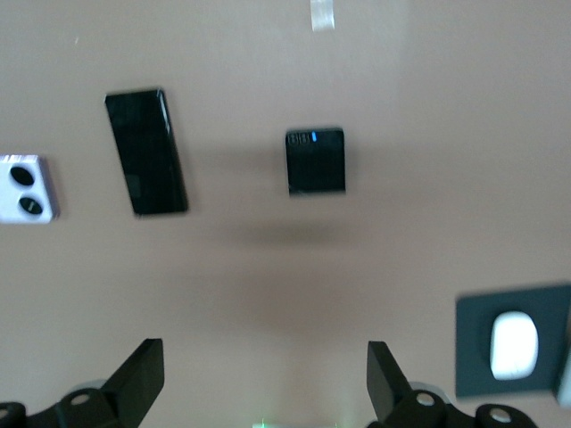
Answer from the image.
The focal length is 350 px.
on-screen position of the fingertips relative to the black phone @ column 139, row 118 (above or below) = below
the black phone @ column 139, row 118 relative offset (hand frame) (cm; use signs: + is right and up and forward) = [-17, 16, 26]
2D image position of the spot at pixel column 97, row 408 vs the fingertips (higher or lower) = lower
